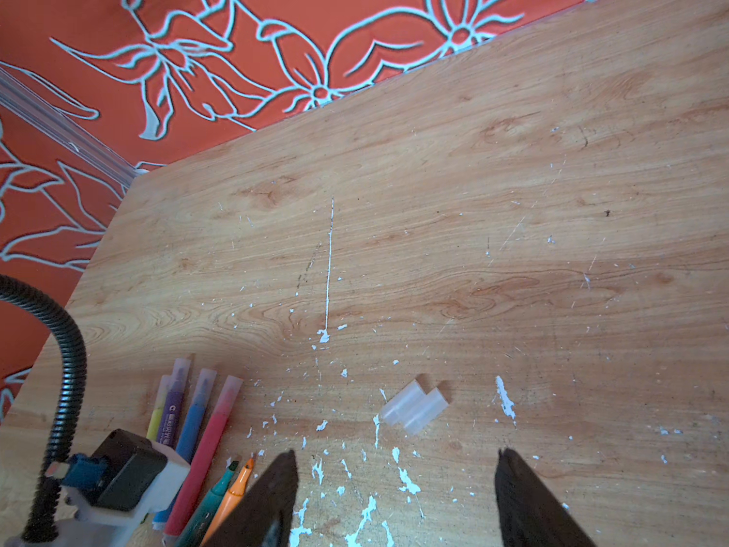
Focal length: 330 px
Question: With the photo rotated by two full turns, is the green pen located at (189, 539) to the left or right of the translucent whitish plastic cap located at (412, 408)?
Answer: left

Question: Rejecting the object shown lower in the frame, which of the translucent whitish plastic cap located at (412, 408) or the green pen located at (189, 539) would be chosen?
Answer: the translucent whitish plastic cap

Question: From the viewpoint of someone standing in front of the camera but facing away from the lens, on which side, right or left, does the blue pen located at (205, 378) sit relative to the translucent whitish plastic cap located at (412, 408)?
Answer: left

